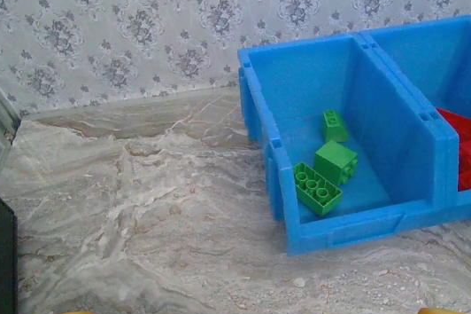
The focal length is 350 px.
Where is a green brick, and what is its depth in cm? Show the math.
Location: (335, 131)
Edge pixels: (323, 125), (345, 125)
Apparent span = 345 - 323 = 22 px
Physical span ~ 2.9 cm
Depth = focal length * physical span / apparent span = 350 * 2.9 / 22 = 46.1 cm
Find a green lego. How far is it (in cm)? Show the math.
Location: (316, 192)
Edge pixels: (303, 202), (323, 176)
Apparent span = sqrt((323 - 303)**2 + (202 - 176)**2) = 33 px
Physical span ~ 3.6 cm
Depth = focal length * physical span / apparent span = 350 * 3.6 / 33 = 38.2 cm
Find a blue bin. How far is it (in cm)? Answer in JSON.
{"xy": [384, 78], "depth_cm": 37.0}
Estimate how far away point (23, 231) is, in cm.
40.5
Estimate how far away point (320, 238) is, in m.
0.313
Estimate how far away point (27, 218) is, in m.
0.416
